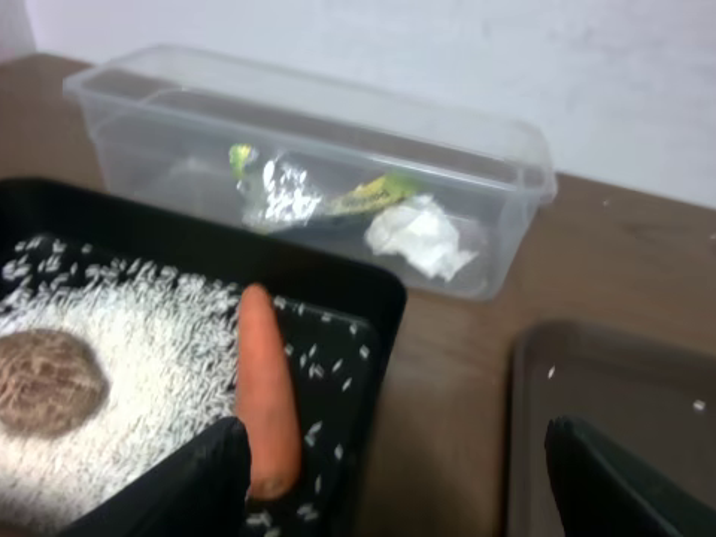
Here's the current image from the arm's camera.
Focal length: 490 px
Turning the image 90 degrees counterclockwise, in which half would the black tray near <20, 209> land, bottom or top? bottom
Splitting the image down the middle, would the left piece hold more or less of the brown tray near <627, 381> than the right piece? less
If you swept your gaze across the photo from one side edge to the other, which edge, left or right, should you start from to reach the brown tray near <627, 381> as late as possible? left
